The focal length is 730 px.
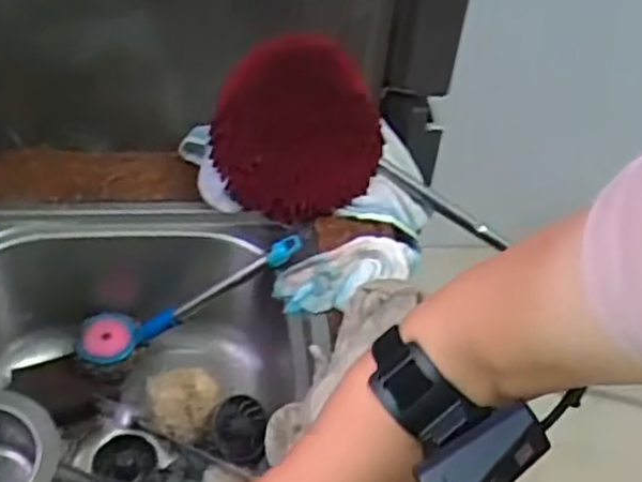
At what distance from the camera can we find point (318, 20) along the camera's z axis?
0.83 meters

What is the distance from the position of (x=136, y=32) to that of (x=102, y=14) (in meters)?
0.04

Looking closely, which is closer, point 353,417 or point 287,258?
point 353,417

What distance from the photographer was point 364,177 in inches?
30.56

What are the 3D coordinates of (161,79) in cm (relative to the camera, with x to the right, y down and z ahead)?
(-17.5, -17.6, 78.8)

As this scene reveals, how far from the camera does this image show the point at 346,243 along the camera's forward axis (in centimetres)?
71.5

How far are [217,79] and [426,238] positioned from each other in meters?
0.30

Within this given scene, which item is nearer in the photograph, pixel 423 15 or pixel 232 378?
pixel 232 378

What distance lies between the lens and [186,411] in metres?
0.74

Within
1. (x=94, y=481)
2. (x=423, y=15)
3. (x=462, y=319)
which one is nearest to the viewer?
(x=462, y=319)

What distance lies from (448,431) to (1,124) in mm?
632

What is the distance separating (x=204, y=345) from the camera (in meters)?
0.83

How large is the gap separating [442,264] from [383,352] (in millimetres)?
410

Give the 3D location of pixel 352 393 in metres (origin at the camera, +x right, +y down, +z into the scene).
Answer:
(0.018, 0.086, 0.409)

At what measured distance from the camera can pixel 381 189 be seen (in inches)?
31.22

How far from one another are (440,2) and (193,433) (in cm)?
56.8

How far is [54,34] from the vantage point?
2.547ft

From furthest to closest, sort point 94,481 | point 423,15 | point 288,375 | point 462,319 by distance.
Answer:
point 423,15
point 288,375
point 94,481
point 462,319

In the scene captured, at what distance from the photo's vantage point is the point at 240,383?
77.9 centimetres

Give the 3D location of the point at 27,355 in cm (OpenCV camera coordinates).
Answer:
(-31.9, 12.4, 77.9)

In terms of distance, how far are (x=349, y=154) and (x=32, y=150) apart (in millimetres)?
356

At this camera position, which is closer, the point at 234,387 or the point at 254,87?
the point at 254,87

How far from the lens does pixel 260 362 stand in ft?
2.60
